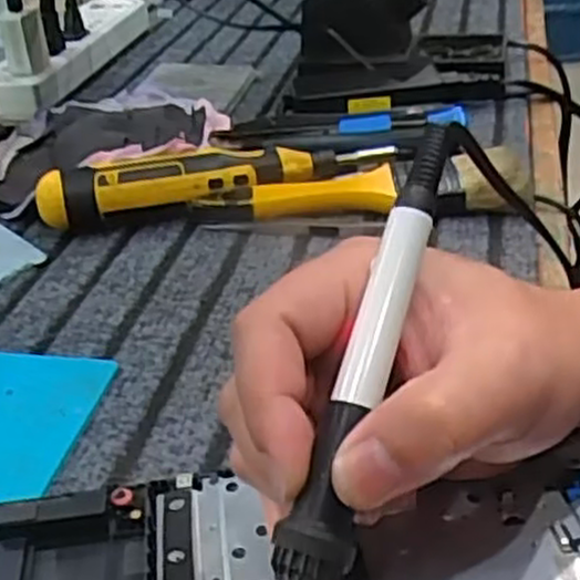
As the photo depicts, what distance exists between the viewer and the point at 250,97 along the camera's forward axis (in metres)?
0.703

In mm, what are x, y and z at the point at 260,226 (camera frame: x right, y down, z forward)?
(-17, -37, 499)

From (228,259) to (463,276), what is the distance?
0.751ft

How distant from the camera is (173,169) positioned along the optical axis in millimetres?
510

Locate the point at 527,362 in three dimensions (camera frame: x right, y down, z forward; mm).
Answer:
(67, 20, 241)

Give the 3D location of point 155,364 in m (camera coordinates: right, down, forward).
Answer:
(-0.062, 0.035, 0.398)

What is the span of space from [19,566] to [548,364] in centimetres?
18.9

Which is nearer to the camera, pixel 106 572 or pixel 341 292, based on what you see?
pixel 341 292

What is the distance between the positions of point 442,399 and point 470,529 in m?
0.093

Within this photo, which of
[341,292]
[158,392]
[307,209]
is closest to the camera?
[341,292]

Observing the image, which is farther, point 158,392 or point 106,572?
point 158,392

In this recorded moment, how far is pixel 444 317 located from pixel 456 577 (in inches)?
3.49

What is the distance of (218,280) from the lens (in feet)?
1.506

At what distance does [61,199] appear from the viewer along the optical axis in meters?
0.500

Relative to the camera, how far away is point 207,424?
1.176ft

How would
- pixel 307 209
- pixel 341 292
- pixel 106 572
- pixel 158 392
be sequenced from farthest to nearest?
pixel 307 209, pixel 158 392, pixel 106 572, pixel 341 292

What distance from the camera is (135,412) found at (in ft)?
1.216

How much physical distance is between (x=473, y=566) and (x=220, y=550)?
8.5cm

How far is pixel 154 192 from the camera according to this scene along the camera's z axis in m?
0.505

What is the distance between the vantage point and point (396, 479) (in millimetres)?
224

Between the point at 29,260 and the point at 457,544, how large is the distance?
0.307m

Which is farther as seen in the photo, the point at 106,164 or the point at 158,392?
the point at 106,164

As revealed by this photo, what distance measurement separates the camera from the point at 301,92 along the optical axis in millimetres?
617
